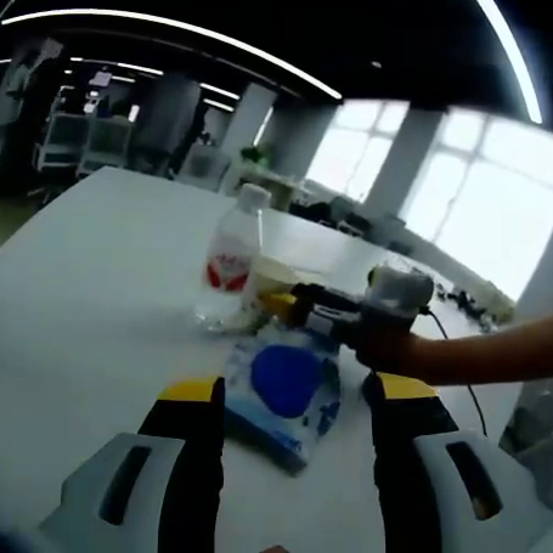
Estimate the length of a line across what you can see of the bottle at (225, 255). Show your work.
Real size ≈ 4.9 cm
Endpoints: (208, 251), (251, 263)
Size in the image = √((251 − 208)² + (263 − 251)²) = 45 px
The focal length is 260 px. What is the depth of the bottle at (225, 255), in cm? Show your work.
Distance from the camera = focal length × real size ÷ size in the image = 260 × 4.9 ÷ 45 = 28.3 cm
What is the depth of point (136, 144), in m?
1.568
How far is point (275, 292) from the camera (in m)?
0.321
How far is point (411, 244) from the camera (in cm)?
271.0
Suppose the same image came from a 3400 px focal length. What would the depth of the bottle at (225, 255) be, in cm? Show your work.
Distance from the camera = focal length × real size ÷ size in the image = 3400 × 4.9 ÷ 45 = 370.2 cm
